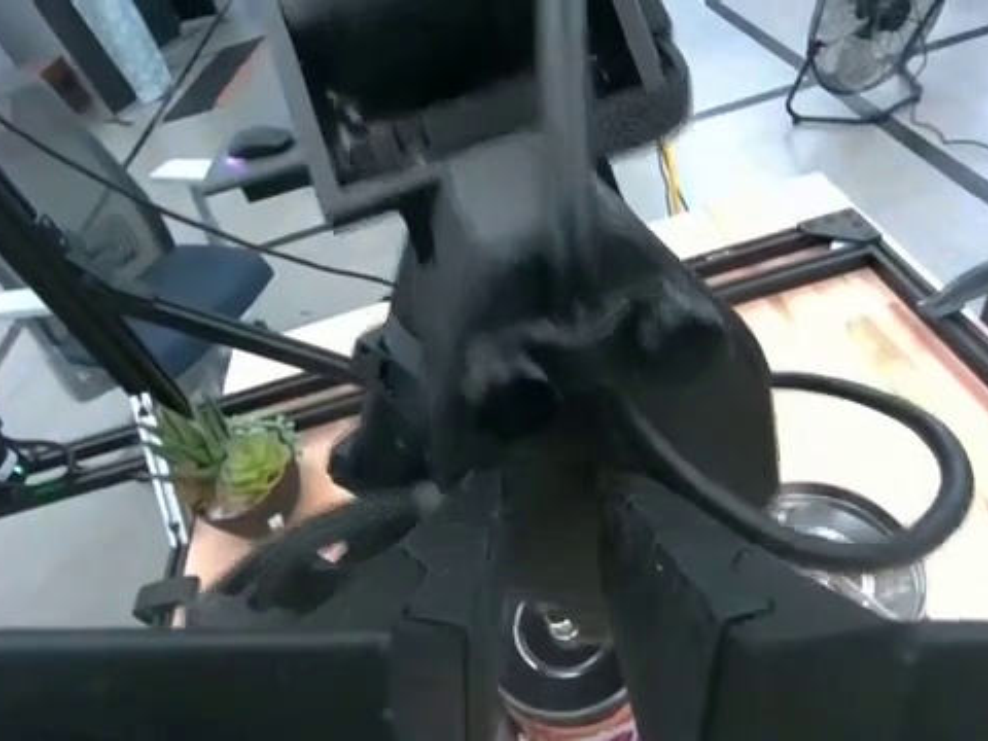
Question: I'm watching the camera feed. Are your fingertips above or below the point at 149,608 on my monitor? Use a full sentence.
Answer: The fingertips appear above the point at 149,608 in the camera image.

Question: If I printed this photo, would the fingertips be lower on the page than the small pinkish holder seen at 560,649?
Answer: Nope.

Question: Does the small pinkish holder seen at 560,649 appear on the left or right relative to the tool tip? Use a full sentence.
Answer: Horizontally, the small pinkish holder seen at 560,649 is offset from the gripper to the right.

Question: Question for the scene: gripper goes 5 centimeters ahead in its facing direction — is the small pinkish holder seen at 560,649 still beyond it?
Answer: Yep.

